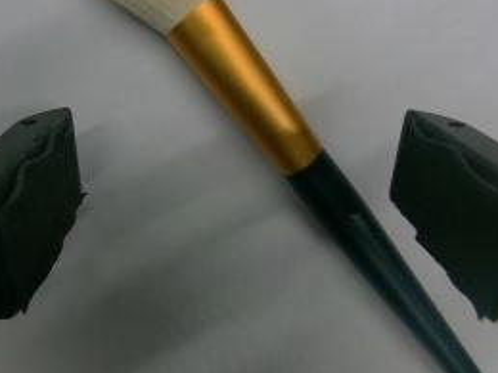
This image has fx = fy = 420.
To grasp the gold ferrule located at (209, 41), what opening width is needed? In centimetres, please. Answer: About 1.4 centimetres.
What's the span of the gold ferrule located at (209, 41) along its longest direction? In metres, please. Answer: About 0.048 metres.
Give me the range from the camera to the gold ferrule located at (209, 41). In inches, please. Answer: About 3.9 inches.
